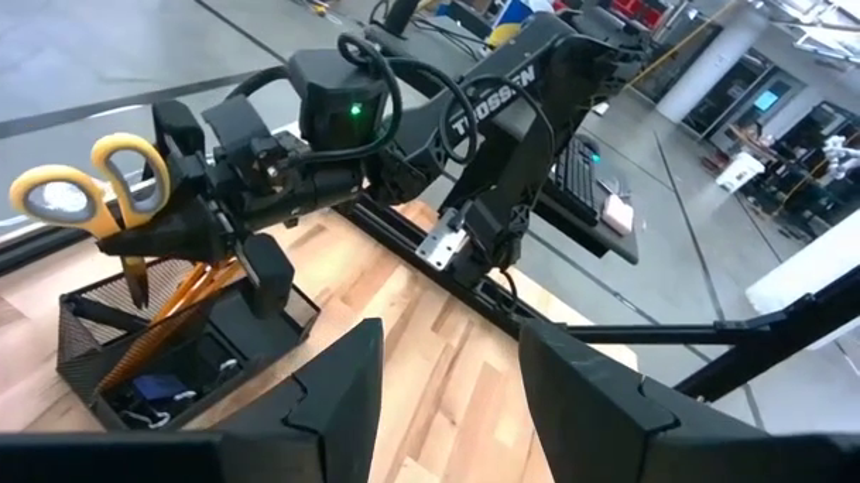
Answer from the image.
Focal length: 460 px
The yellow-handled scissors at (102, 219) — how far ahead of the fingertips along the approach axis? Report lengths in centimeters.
About 18.5 centimeters along the axis.

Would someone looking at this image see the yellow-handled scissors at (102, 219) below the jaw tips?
No.

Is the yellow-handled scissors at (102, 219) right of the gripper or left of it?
That's left.

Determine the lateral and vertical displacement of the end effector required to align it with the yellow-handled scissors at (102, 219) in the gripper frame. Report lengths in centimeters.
It's 21.0 centimeters left and 2.1 centimeters down in the gripper's frame.

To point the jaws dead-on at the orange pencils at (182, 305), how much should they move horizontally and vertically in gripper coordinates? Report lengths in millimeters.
Aligning the claw with the orange pencils at (182, 305) in the end effector's frame takes 201 millimeters left and 110 millimeters down.

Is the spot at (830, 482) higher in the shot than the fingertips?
No.

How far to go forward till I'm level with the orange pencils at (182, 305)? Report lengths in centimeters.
The orange pencils at (182, 305): 24.3 centimeters.

